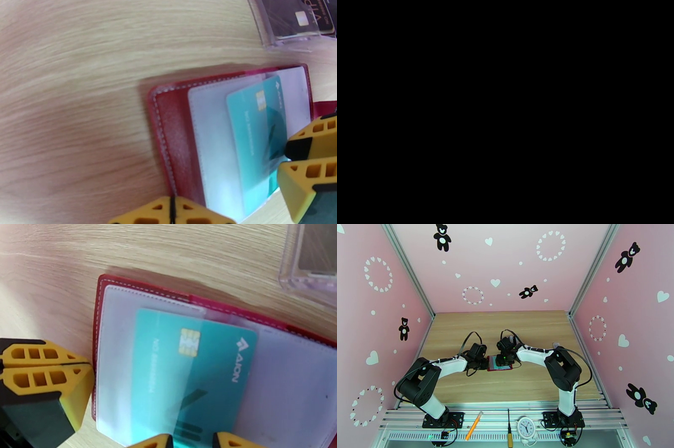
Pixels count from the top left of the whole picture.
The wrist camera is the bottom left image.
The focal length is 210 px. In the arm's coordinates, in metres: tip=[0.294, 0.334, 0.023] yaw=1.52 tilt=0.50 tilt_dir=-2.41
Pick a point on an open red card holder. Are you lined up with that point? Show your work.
Open red card holder: at (108, 288)
Where the gripper would land: (198, 436)
Offset right in the picture ≈ -0.051 m
Offset up in the picture ≈ 0.074 m
Picture right, in the arm's axes = (cos(yaw), sin(yaw)) = (cos(1.52), sin(1.52)) = (0.051, 0.999)
Picture up, in the arm's axes = (-sin(yaw), cos(yaw)) = (-0.999, 0.051)
Move = offset right × picture right + offset up × picture up = -0.051 × (0.051, 0.999) + 0.074 × (-0.999, 0.051) = (-0.077, -0.047) m
New position = tip + move = (0.294, 0.334) + (-0.077, -0.047) = (0.217, 0.287) m
Length of the move = √((-0.077)² + (-0.047)²) = 0.090 m
Lined up (within 0.02 m)? 0.090 ≥ 0.02, so no
